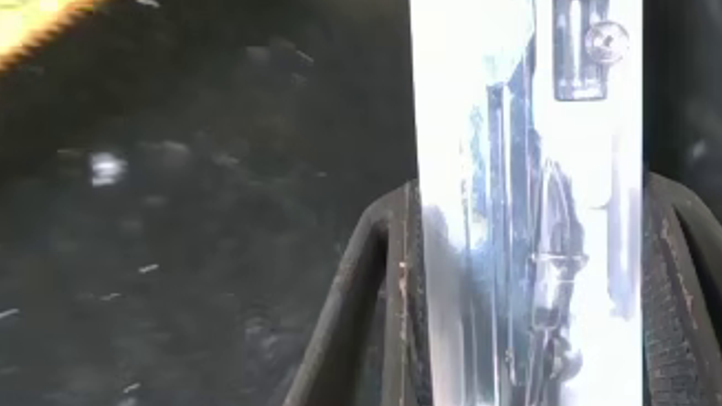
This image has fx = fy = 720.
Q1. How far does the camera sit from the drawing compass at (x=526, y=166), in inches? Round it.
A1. about 4 in

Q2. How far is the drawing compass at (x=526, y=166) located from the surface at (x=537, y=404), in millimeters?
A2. about 39 mm

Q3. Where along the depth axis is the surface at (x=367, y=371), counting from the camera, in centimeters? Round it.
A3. about 9 cm

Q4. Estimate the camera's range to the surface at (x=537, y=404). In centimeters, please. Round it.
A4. about 11 cm

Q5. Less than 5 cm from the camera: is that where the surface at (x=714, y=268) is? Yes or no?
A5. no

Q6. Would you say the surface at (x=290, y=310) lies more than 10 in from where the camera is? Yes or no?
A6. no

